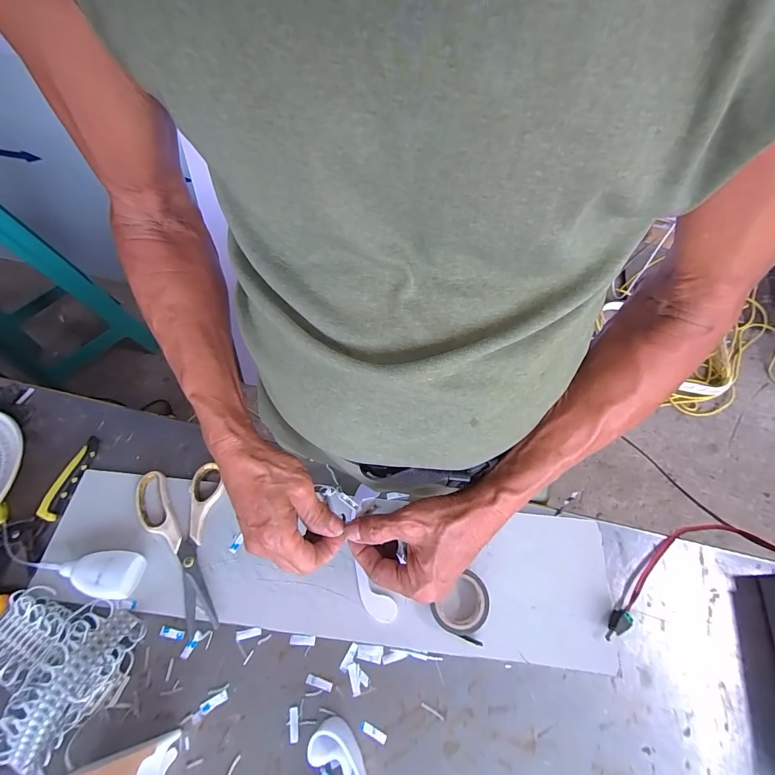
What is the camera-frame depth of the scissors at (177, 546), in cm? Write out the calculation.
Opposite edges: (192, 482), (192, 640)
Actual size parallel to the image plane: about 17.5 cm
Size in the image = 640 - 482 = 158 px
Focal length: about 380 px
Depth = focal length * actual size / size in the image = 380 * 17.5 / 158 = 42.1 cm
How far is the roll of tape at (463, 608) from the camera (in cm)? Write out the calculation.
Opposite edges: (439, 602), (482, 645)
Actual size parallel to the image plane: about 6.1 cm
Size in the image = sqrt((482 - 439)^2 + (645 - 602)^2) = 61 px
Depth = focal length * actual size / size in the image = 380 * 6.1 / 61 = 38.0 cm
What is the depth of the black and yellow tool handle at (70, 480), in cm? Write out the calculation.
Opposite edges: (93, 436), (42, 521)
Actual size parallel to the image plane: about 12.1 cm
Size in the image = sqrt((93 - 42)^2 + (521 - 436)^2) = 99 px
Depth = focal length * actual size / size in the image = 380 * 12.1 / 99 = 46.4 cm
